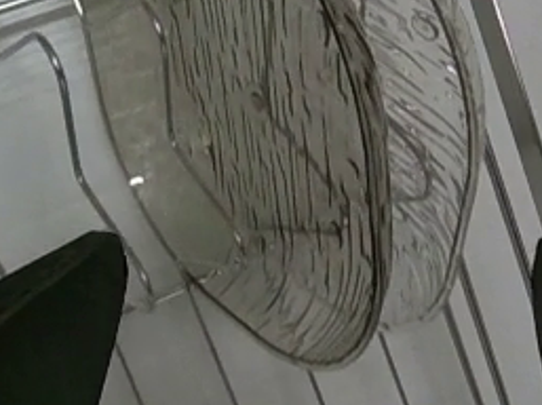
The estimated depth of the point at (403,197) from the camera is 19.3 centimeters.
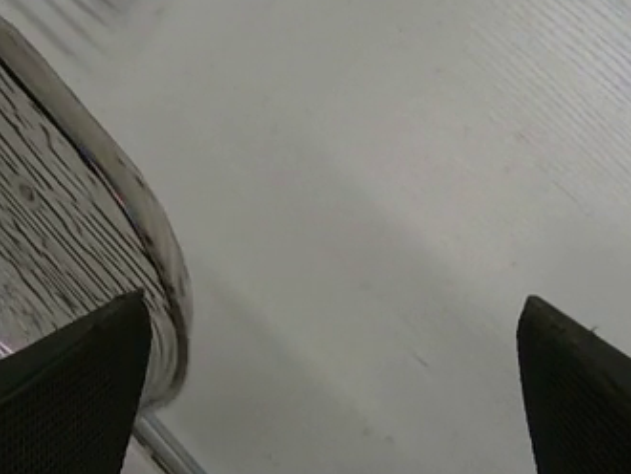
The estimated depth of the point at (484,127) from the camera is 45.0 centimeters.
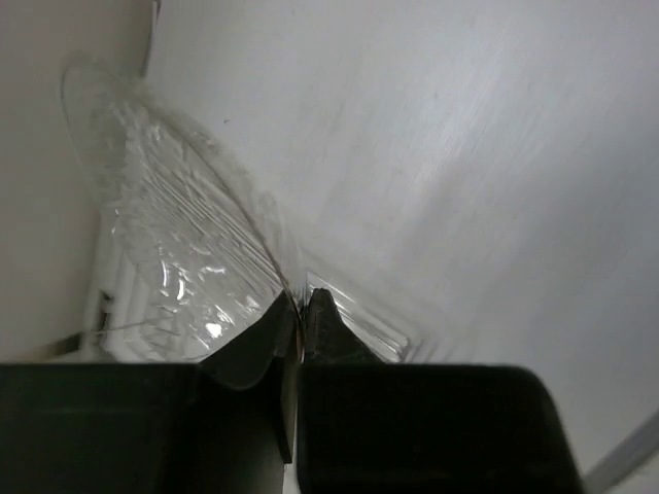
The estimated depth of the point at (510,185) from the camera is 36.0 centimeters.
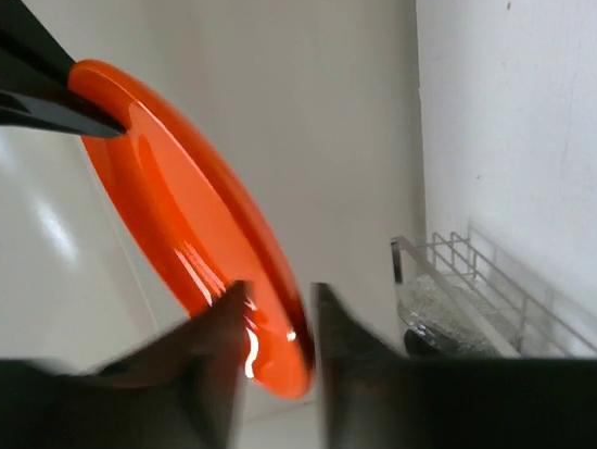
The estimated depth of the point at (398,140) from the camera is 72.8 centimeters.
